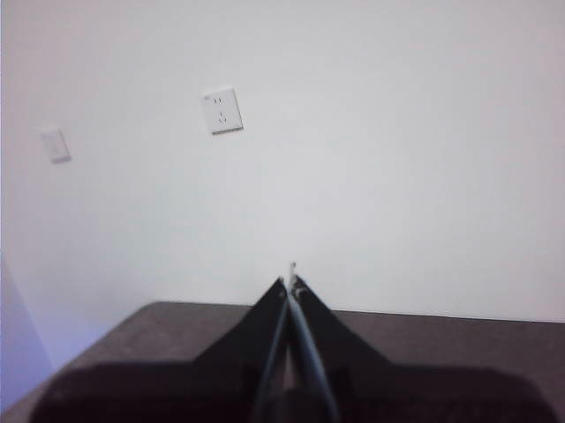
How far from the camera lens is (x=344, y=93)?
2.503 feet

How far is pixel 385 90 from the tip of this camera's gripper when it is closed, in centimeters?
67.3

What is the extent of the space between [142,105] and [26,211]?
0.570 m

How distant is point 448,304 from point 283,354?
80.9cm

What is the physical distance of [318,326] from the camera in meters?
0.095

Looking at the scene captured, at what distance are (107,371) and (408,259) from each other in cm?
82.4

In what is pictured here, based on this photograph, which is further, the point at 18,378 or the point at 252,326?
the point at 18,378

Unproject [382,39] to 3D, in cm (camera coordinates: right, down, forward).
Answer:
(16.5, -30.4, 70.8)

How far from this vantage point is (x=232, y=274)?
1.026 metres

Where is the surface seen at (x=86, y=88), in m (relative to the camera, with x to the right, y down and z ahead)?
(-0.497, -0.298, 0.978)

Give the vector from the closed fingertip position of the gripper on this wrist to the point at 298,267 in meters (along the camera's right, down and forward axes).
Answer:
(0.022, 0.110, 0.805)

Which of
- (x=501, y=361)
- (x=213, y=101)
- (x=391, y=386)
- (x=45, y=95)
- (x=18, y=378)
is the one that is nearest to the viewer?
(x=391, y=386)

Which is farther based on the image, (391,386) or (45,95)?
(45,95)

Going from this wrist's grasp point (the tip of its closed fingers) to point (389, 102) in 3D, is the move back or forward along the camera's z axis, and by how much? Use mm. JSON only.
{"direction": "forward", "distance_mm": 604}

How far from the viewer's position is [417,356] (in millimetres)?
741

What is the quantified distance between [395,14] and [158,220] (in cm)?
72.9

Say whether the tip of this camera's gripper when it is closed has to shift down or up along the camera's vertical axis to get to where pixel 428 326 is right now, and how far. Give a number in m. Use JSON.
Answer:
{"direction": "down", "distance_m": 0.213}

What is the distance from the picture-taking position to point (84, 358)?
3.148 ft

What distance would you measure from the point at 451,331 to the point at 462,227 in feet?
0.685

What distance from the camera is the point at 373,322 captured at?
86.7cm

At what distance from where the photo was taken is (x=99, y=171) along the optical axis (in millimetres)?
1049

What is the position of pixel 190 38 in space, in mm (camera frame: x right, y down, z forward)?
(-209, -363, 843)

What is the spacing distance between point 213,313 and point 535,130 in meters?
0.819

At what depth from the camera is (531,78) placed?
0.645 metres

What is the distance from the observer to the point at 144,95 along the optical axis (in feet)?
3.042

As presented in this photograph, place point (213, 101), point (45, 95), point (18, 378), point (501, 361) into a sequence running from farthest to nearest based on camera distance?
point (18, 378) → point (45, 95) → point (213, 101) → point (501, 361)
